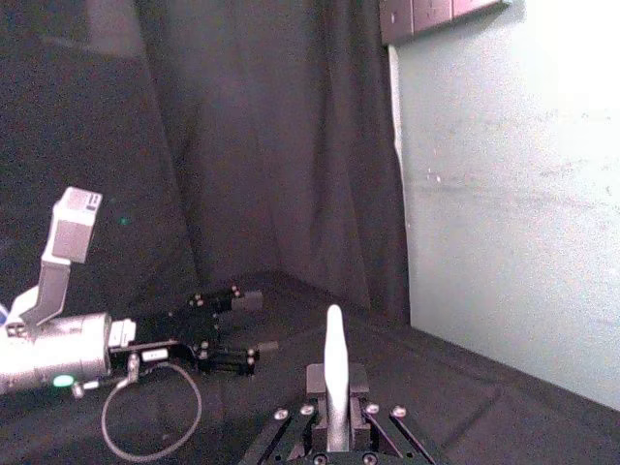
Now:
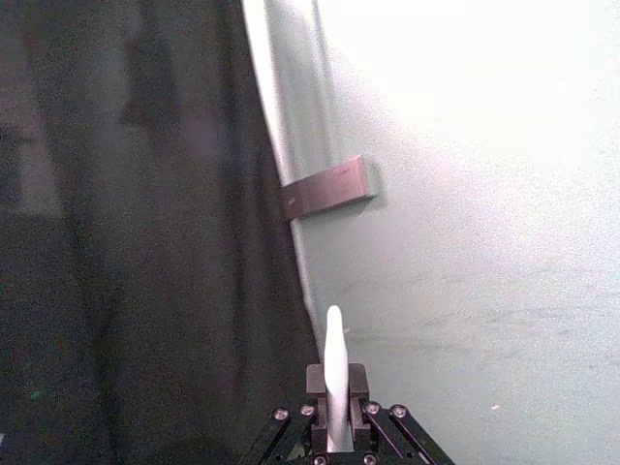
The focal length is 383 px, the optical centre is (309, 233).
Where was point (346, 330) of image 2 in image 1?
[437, 178]
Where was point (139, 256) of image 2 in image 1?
[217, 75]
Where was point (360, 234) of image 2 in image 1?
[476, 61]
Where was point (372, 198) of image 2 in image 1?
[503, 8]
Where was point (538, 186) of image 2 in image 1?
out of view
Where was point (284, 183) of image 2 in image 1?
out of view
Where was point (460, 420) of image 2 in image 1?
[558, 279]
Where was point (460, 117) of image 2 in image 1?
out of view
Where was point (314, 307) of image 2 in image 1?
[403, 152]
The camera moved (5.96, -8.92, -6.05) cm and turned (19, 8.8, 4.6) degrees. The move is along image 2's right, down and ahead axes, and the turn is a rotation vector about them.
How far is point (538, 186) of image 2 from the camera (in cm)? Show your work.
Same point in image 1: out of view, so can't triangulate
Depth ≈ 62.3 cm
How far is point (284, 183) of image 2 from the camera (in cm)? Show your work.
Same point in image 1: out of view, so can't triangulate
Depth ≈ 100.5 cm
